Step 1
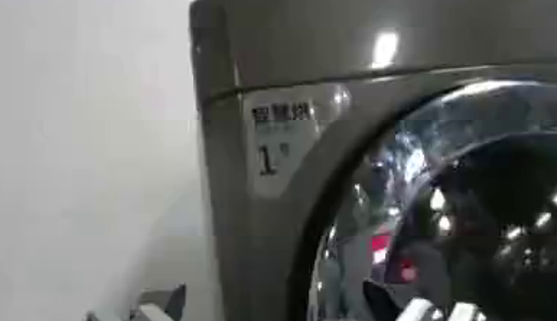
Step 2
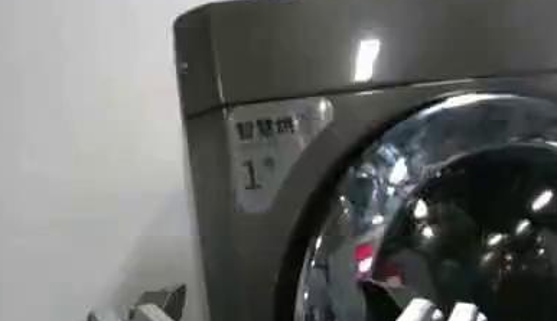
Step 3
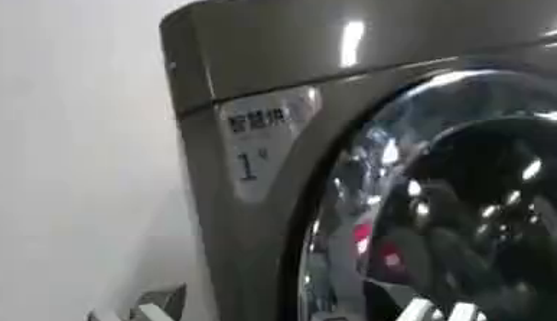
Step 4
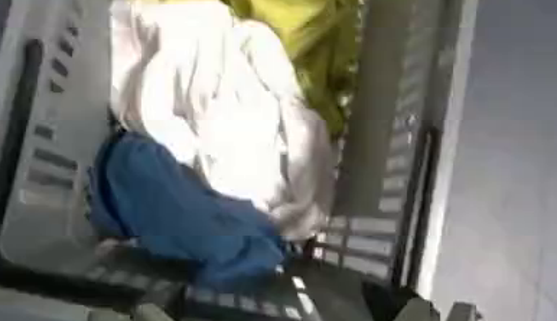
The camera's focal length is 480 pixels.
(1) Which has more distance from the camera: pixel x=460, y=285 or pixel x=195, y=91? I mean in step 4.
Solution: pixel x=460, y=285
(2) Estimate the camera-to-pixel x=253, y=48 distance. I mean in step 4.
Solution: ~37.1 cm
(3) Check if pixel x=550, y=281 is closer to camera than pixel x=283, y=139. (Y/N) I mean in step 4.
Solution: N
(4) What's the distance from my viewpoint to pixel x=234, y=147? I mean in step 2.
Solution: ~51.4 cm
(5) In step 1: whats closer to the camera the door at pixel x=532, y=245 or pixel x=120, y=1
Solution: the door at pixel x=532, y=245
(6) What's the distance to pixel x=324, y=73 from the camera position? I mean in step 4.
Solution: ~40.8 cm
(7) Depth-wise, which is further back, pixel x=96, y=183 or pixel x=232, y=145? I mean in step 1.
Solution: pixel x=96, y=183
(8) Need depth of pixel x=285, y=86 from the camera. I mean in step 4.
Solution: ~37.5 cm
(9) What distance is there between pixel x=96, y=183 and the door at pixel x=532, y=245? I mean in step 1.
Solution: ~88.6 cm
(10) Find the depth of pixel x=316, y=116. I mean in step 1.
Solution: ~52.5 cm
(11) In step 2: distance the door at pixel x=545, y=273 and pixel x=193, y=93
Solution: ~46.8 cm
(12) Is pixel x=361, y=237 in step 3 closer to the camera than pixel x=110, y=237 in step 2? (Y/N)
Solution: Y
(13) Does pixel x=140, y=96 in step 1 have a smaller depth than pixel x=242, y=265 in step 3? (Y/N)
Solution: N
